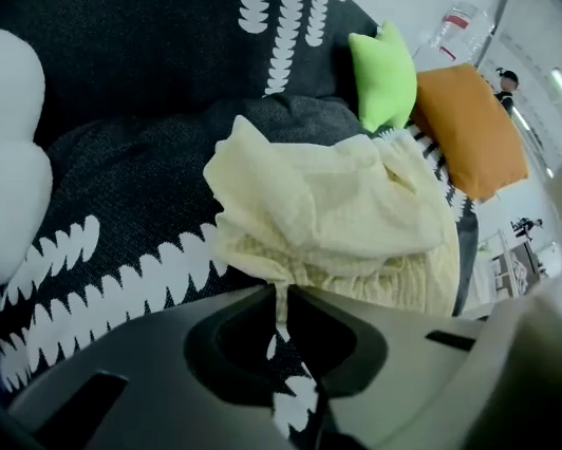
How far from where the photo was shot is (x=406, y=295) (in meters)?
0.137

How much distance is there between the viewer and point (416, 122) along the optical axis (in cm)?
43.3

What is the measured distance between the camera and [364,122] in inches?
11.35

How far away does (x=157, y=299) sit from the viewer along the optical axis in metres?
0.089

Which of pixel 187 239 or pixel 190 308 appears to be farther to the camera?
pixel 187 239

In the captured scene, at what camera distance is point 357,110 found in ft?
0.995

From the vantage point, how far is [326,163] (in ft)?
0.625

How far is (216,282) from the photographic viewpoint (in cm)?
10.8

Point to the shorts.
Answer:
[329, 216]

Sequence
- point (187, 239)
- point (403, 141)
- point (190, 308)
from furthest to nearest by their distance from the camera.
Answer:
point (403, 141) → point (187, 239) → point (190, 308)

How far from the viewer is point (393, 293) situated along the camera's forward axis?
0.446ft

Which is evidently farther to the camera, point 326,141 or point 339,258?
point 326,141

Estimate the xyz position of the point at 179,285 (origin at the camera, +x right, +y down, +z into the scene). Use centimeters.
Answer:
(-7.0, 4.4, 9.8)

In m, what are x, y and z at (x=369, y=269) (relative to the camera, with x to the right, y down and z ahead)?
(0.074, 0.039, 0.125)

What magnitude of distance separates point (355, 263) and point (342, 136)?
23.0cm

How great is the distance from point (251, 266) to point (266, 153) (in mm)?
82

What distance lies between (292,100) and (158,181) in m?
0.252

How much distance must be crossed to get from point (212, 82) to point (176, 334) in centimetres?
27.8
